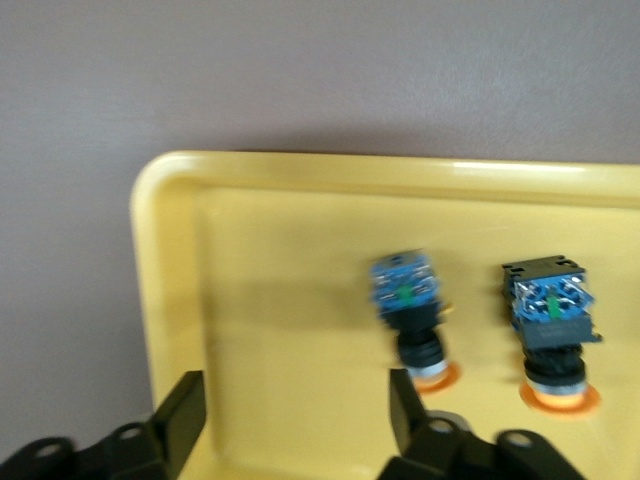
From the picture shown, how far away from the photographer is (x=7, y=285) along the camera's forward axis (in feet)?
0.98

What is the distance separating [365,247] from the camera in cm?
23.5

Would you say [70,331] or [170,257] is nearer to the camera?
[170,257]

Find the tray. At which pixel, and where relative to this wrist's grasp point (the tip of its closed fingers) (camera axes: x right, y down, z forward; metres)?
(301,170), offset (0.000, -0.097, 0.040)

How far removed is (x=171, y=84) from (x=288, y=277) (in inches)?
5.40

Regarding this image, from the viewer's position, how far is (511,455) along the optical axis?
0.10 metres

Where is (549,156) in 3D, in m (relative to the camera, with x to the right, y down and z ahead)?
(0.118, -0.044, 0.200)

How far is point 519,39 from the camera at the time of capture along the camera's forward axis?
18.8cm

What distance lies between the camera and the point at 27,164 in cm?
26.5

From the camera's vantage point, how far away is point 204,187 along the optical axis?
0.782 ft

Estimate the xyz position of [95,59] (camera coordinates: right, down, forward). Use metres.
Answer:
(-0.139, -0.112, 0.235)

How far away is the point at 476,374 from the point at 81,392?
305mm

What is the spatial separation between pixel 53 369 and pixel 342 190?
0.926 ft

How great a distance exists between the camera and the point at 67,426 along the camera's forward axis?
32.7 cm

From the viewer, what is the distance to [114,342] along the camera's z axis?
292mm

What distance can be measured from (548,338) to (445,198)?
90mm

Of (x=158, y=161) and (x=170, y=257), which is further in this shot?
(x=170, y=257)

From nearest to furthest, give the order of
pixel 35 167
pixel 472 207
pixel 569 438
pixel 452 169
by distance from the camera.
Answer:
pixel 452 169
pixel 472 207
pixel 569 438
pixel 35 167
